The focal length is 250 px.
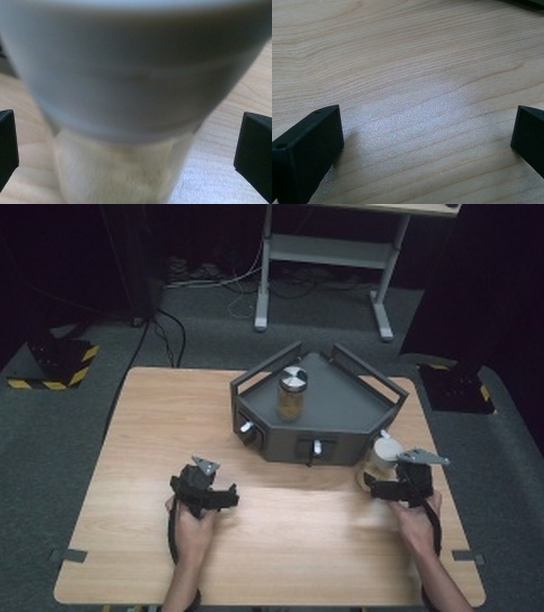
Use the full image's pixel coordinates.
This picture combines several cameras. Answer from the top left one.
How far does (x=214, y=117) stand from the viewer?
5.70 inches

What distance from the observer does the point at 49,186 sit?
11.2cm

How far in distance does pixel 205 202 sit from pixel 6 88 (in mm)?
123

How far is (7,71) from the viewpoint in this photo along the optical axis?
141 millimetres

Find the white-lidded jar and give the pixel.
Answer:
(130, 107)

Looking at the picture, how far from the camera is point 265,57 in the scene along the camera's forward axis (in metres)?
0.18

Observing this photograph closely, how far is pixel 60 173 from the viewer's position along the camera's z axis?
0.10 m

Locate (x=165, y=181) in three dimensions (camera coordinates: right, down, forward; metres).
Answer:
(0.012, 0.034, 0.107)

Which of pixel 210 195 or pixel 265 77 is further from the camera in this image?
pixel 265 77

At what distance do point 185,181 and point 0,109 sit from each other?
10.4cm

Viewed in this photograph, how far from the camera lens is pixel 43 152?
4.55 inches

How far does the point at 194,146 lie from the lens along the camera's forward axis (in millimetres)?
131

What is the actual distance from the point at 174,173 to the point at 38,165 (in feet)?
0.21

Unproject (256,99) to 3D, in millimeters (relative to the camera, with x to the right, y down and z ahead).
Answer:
(71, -1, 156)

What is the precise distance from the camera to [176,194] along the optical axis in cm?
11.6

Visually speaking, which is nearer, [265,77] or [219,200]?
[219,200]
